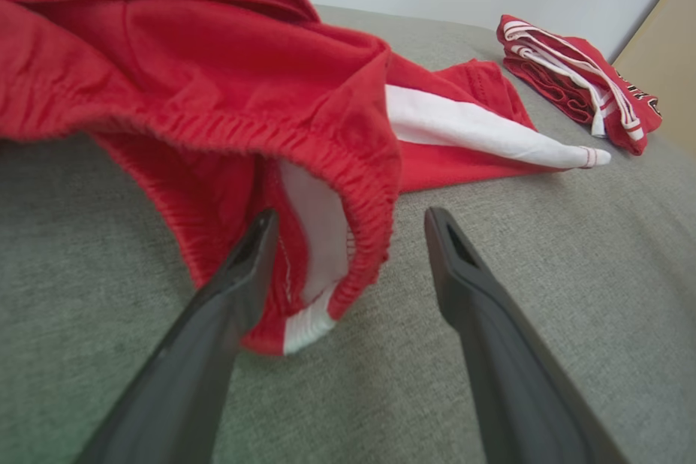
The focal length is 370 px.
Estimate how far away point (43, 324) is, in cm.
8.9
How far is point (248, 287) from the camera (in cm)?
8.2
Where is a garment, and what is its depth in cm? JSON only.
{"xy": [558, 63], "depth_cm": 29.7}
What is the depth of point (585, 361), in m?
0.147
